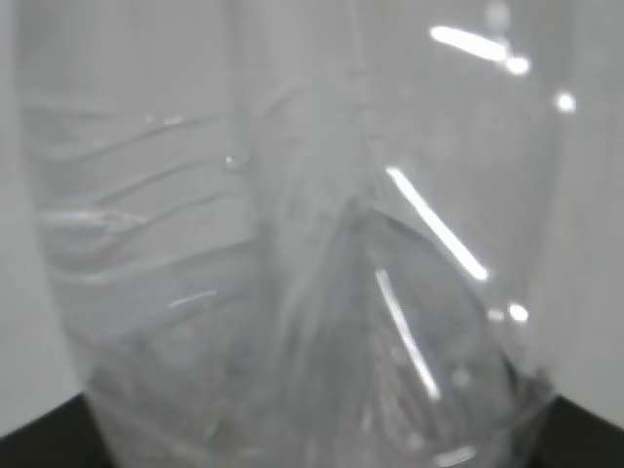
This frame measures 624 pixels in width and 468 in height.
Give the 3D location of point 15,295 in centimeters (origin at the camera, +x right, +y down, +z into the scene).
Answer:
(-19.0, 5.0, 30.7)

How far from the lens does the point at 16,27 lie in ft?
1.03

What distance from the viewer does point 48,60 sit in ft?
1.07

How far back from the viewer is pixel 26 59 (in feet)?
1.05

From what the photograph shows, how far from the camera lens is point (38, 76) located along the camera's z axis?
32.3 cm

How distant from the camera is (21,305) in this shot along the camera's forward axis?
1.006 feet

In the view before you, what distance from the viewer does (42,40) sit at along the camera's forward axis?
326 mm

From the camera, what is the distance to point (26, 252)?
1.028 ft

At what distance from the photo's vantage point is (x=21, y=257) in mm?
312

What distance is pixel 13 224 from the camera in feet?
1.01
